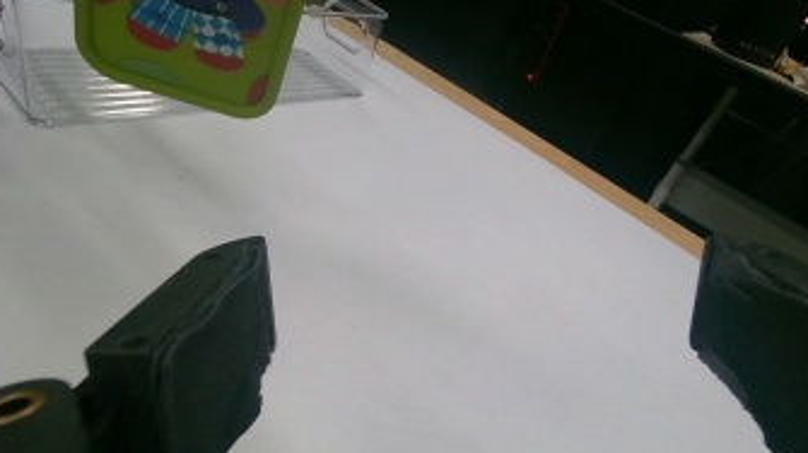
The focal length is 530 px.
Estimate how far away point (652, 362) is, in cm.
30.4
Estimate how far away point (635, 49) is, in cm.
170.1
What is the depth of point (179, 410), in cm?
6.2
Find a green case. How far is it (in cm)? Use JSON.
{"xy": [189, 6], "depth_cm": 19.0}
